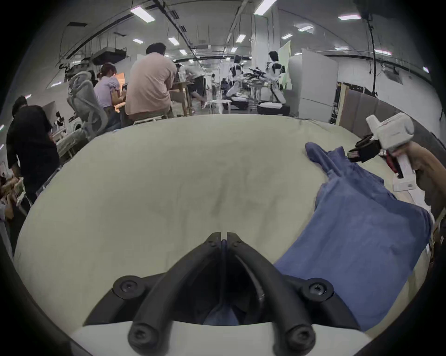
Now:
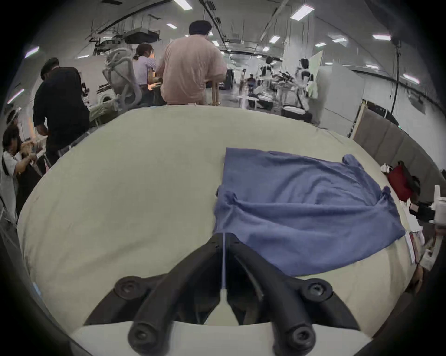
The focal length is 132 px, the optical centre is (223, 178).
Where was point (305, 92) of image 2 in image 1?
[278, 85]
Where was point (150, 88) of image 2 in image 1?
[116, 109]
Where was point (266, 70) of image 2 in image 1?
[236, 70]
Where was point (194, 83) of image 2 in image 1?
[157, 98]
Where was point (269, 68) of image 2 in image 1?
[238, 67]
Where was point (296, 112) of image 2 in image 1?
[273, 107]
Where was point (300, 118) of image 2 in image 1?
[278, 112]
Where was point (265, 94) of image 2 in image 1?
[238, 94]
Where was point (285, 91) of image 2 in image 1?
[259, 88]
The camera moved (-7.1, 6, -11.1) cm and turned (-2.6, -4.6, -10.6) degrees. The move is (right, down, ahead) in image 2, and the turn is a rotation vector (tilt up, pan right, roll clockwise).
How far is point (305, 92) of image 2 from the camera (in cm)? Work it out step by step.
Match in image 1: (278, 85)
Lens distortion: too large to triangulate
Estimated depth ≈ 207.9 cm
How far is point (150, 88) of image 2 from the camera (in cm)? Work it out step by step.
Match in image 1: (116, 109)
Lens distortion: too large to triangulate
Estimated depth ≈ 116.8 cm
